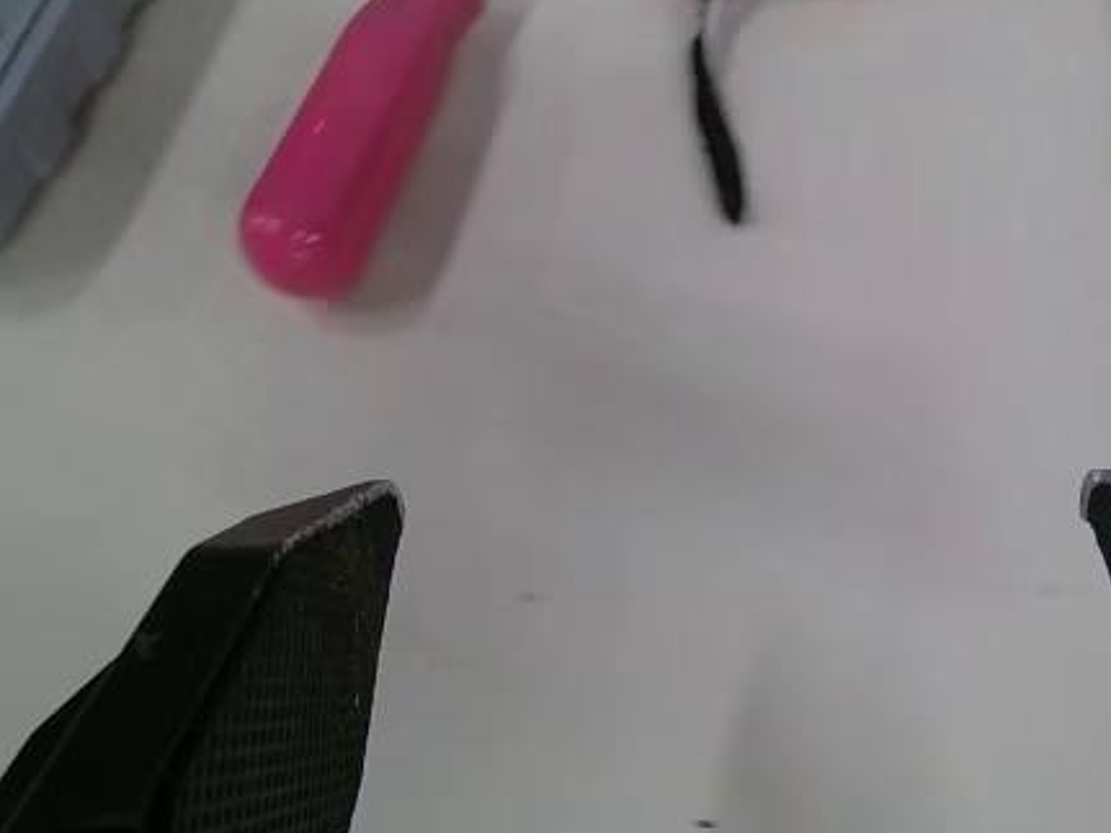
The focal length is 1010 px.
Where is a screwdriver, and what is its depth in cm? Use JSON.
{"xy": [323, 199], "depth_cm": 17.9}
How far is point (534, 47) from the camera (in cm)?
21.9
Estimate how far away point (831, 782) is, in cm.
15.0
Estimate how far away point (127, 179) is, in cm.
20.5
